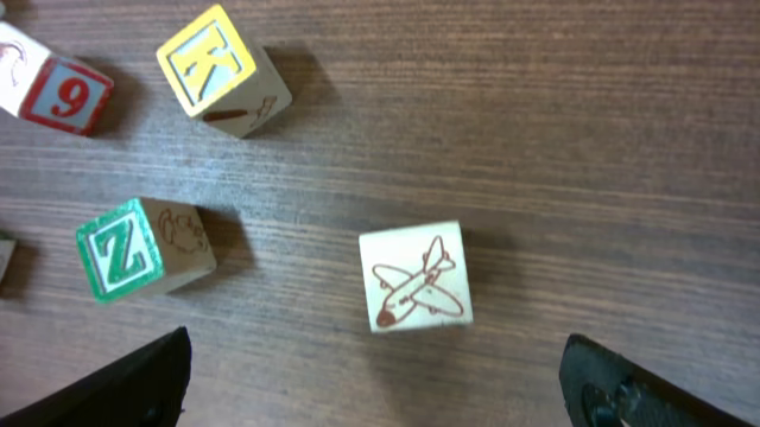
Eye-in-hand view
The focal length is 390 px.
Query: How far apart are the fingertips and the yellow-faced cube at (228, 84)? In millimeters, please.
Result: 97mm
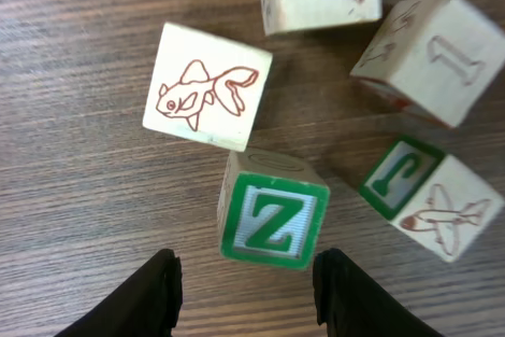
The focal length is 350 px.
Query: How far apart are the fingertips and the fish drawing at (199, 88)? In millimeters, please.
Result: 51mm
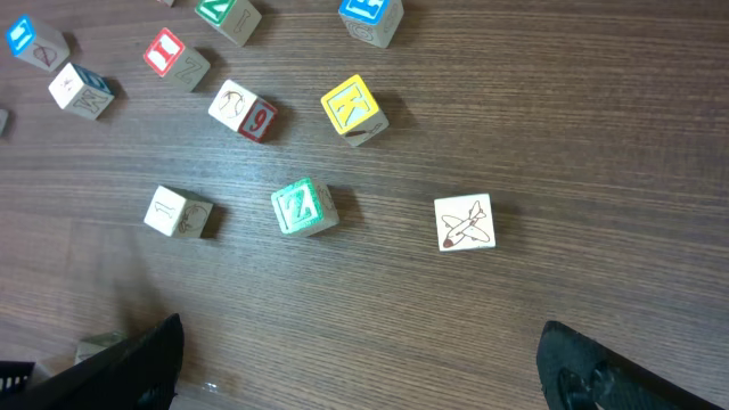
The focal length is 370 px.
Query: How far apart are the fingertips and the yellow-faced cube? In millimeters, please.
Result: 164mm
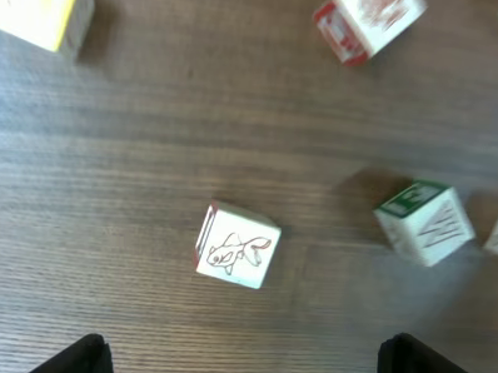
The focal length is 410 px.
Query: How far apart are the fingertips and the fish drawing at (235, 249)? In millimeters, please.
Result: 85mm
